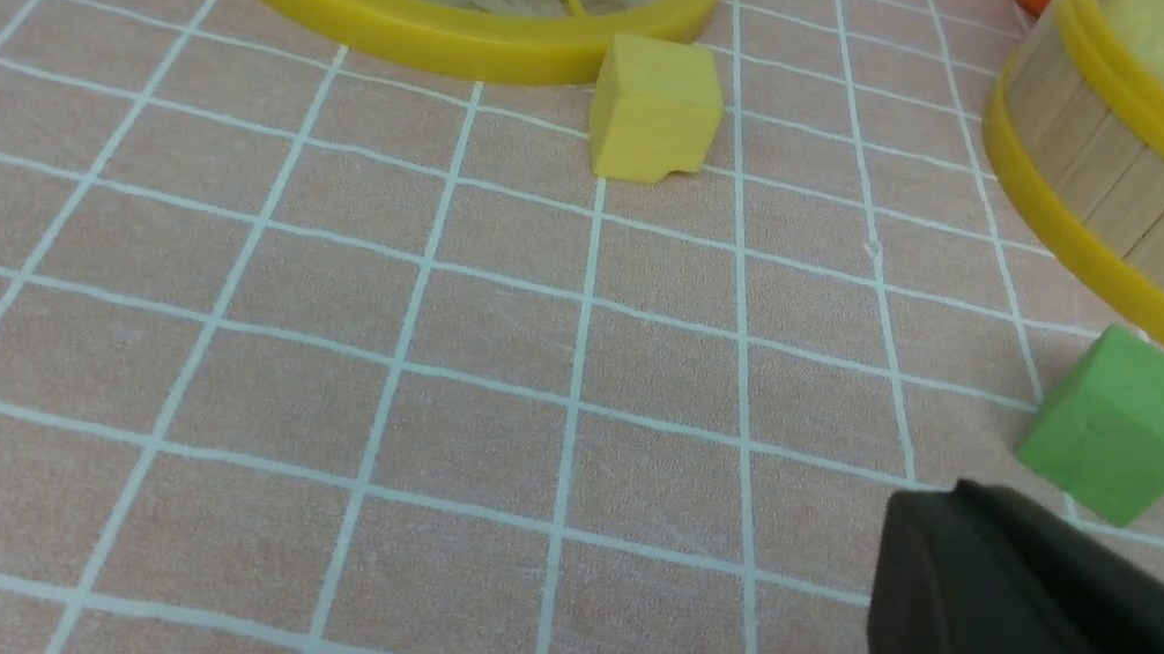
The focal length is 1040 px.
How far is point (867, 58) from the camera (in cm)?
44.2
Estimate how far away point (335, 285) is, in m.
0.285
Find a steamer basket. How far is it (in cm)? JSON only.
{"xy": [1144, 197], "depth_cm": 34.5}
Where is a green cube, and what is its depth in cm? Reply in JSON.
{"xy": [1113, 445], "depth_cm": 28.4}
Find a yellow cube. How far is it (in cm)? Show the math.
Position in the image: (657, 110)
Edges: (644, 183), (668, 42)
Size in pixels = sqrt((668 - 644)^2 + (183 - 42)^2) = 143 px
Actual size ≈ 4.7 cm
Distance = focal length * actual size / size in pixels = 1040 * 4.7 / 143 = 34.2 cm
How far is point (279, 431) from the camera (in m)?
0.248
